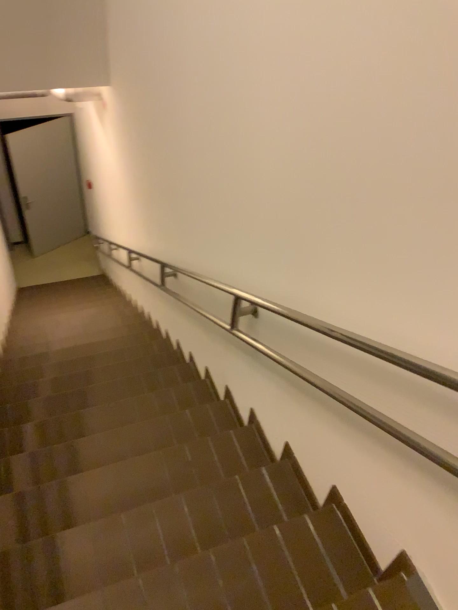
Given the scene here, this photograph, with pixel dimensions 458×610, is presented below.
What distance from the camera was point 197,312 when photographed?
2619 mm

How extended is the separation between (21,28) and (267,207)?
2826 mm

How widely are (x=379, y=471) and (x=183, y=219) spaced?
5.47 feet

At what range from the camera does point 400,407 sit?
1184 millimetres

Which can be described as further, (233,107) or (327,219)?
(233,107)

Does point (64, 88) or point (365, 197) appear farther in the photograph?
point (64, 88)

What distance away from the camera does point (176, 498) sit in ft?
5.94

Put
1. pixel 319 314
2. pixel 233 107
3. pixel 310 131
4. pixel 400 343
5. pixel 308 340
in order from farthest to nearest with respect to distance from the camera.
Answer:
1. pixel 233 107
2. pixel 308 340
3. pixel 319 314
4. pixel 310 131
5. pixel 400 343

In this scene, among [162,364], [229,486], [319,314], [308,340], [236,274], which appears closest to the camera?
[319,314]

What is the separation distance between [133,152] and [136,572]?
2.61 meters

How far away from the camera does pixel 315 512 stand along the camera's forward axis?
1.60m

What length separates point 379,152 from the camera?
1.08 m

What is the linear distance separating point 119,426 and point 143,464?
0.40 meters

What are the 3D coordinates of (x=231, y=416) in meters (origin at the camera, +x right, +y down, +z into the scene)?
(0.02, 0.56, 2.38)

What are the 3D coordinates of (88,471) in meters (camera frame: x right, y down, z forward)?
(-0.57, 0.71, 2.07)

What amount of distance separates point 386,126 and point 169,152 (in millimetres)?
1740

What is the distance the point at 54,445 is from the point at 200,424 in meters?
0.67

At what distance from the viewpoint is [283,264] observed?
64.1 inches

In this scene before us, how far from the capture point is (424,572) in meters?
1.19

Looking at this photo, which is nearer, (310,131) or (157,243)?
(310,131)

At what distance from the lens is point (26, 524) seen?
1820 mm

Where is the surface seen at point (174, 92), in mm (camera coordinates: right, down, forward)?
(-250, -956, 2352)

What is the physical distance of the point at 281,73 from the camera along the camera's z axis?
4.58 ft
